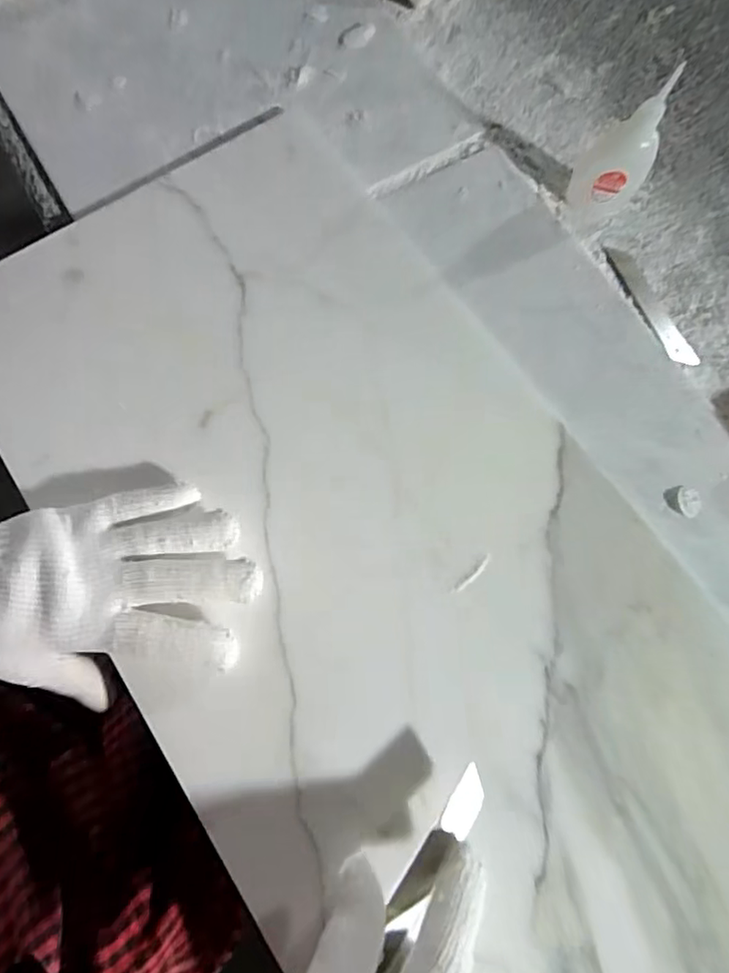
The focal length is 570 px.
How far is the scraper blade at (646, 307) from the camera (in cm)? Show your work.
Opposite edges: (609, 246), (689, 367)
True size ≈ 10.2 cm
Size in pixels = √((689 − 609)² + (367 − 246)²) = 145 px
Distance = focal length × true size ÷ size in pixels = 570 × 10.2 ÷ 145 = 40.1 cm
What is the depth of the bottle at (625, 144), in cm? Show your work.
Opposite edges: (685, 65), (567, 209)
True size ≈ 12.2 cm
Size in pixels = √((685 − 567)² + (209 − 65)²) = 186 px
Distance = focal length × true size ÷ size in pixels = 570 × 12.2 ÷ 186 = 37.4 cm
